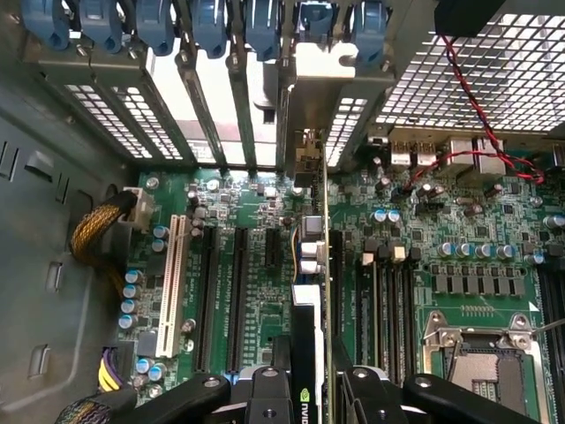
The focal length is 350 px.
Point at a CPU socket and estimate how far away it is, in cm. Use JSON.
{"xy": [481, 352], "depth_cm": 21.8}
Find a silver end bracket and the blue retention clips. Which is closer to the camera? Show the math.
Silver end bracket: pixel (313, 97), depth: about 15.0 cm
Blue retention clips: pixel (212, 27), depth: about 12.5 cm
Compare the depths: 12.5 < 15.0
Closer to the camera: blue retention clips
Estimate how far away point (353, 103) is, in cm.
15.7
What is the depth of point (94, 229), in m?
0.163
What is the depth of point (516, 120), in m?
0.205
